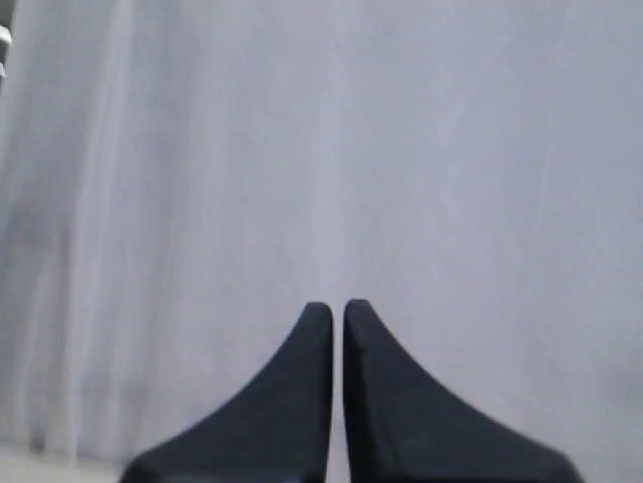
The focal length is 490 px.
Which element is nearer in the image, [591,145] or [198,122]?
[591,145]

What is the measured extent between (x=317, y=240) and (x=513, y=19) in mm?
365

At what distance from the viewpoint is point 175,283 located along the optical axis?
0.64 meters

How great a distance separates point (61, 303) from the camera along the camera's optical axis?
0.66 metres

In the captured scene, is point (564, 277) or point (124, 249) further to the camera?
point (124, 249)

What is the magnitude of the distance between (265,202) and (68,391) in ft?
1.14

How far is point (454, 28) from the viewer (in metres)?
0.63

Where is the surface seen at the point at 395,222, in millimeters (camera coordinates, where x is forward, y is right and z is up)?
(604, 92, -2)

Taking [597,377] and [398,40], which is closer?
[597,377]

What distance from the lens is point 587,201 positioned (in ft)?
1.88

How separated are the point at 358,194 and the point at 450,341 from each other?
0.20m

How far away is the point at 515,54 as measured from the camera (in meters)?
0.61

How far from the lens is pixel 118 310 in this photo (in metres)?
0.65

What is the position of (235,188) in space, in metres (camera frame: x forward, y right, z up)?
(0.646, -0.110, 0.043)

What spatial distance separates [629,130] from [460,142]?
187mm

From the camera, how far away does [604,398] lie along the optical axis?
0.54 meters

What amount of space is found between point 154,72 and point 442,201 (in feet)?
1.41

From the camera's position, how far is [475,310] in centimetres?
57.5

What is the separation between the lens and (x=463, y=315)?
1.891 ft

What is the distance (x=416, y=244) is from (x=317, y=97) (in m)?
0.23

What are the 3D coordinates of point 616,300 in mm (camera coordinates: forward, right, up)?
(555, 329, -88)
